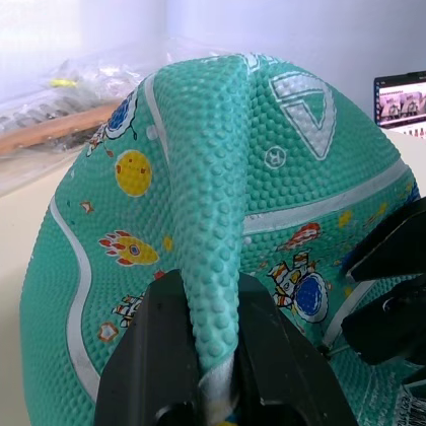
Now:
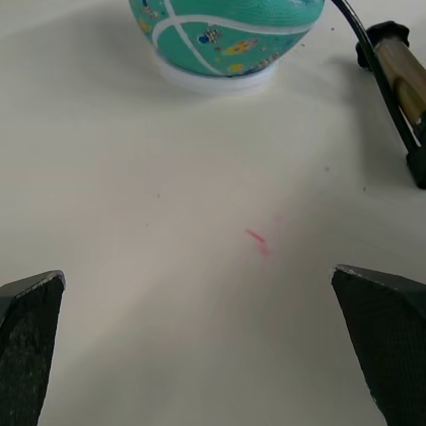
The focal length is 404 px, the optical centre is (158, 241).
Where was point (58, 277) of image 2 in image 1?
on the gripper
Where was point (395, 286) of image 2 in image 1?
on the gripper
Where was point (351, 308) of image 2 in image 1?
on the gripper
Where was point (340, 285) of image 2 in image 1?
on the gripper
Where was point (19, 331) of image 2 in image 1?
on the gripper
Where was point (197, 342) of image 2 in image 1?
out of view
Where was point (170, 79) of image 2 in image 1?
out of view
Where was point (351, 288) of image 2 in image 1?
on the gripper
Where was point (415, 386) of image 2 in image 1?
on the gripper
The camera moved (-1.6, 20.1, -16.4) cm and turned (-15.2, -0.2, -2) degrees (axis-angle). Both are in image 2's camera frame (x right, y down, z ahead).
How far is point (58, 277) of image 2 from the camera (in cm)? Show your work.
Same point in image 1: it moves with the camera, so can't triangulate
Estimated depth ≈ 9.9 cm
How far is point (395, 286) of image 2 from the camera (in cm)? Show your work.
Same point in image 1: it moves with the camera, so can't triangulate
Estimated depth ≈ 7.7 cm
